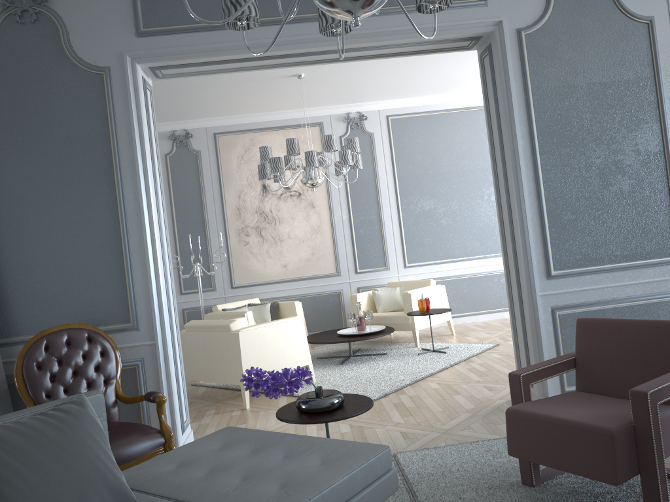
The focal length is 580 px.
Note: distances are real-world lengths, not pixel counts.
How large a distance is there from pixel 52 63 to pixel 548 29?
2.77 meters

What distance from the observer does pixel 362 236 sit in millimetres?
6890

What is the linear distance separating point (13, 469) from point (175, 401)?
66.8 inches

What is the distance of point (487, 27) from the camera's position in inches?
131

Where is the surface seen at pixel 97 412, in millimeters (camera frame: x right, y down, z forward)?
(-762, 551, 1858)

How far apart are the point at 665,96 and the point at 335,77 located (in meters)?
3.13

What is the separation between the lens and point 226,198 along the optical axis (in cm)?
680

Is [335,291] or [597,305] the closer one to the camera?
[597,305]

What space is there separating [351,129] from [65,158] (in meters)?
4.22

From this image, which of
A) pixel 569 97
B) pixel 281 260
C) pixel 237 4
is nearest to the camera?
pixel 237 4

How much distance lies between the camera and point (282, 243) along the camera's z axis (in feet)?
22.4

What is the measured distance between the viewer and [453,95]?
22.8 ft

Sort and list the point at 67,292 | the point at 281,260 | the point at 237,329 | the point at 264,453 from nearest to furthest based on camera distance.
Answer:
the point at 264,453 < the point at 67,292 < the point at 237,329 < the point at 281,260

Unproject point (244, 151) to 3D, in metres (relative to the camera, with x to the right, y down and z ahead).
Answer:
(-1.07, -1.05, 6.83)

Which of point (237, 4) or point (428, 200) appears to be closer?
point (237, 4)

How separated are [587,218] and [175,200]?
4.79 metres

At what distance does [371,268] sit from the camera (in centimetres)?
689

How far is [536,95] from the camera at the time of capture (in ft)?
10.9

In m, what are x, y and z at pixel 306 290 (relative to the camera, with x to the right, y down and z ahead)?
(-0.34, 0.59, 6.83)

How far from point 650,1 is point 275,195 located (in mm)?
4376

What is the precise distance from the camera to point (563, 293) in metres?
3.30

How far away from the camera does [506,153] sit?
3339 millimetres

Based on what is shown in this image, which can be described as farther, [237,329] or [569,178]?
[237,329]
